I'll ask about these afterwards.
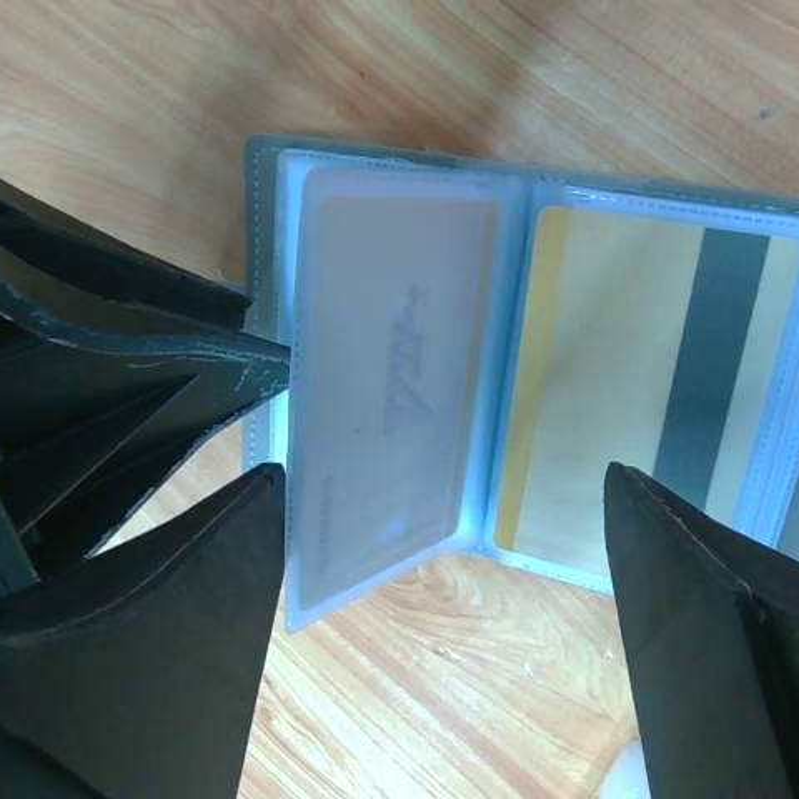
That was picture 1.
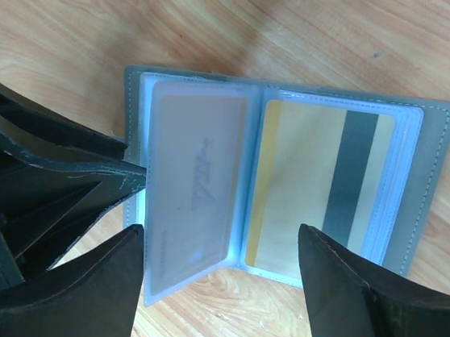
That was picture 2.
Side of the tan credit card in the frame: right.
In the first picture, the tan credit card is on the right.
